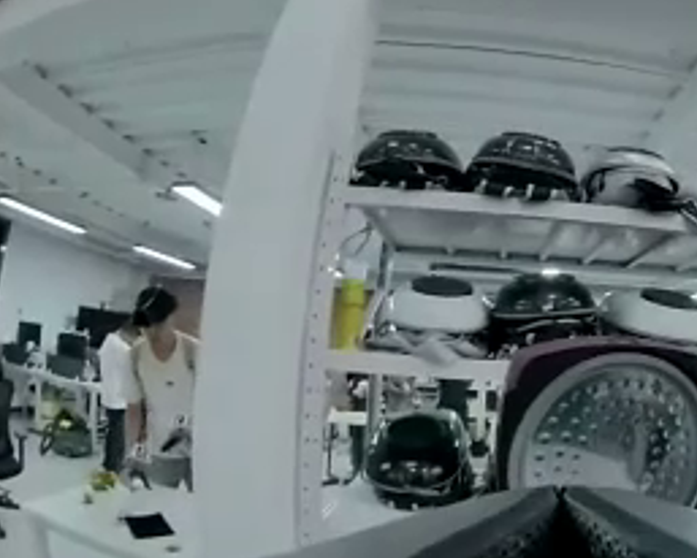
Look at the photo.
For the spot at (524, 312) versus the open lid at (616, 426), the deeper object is the spot at (524, 312).
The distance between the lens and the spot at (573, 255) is one hundred forty centimetres.
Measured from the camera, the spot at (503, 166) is ninety-seven centimetres away.
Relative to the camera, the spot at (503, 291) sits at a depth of one hundred eight centimetres.
